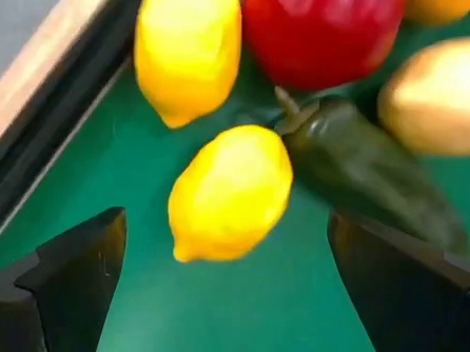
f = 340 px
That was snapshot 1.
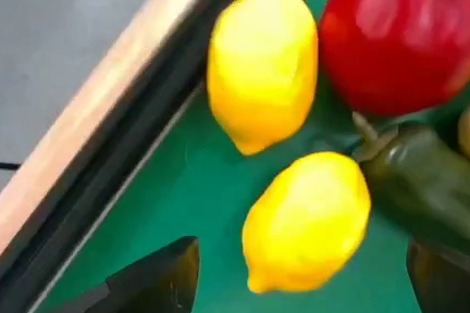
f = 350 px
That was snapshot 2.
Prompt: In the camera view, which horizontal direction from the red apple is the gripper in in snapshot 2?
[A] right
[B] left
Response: B

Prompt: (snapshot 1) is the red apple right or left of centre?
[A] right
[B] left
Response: A

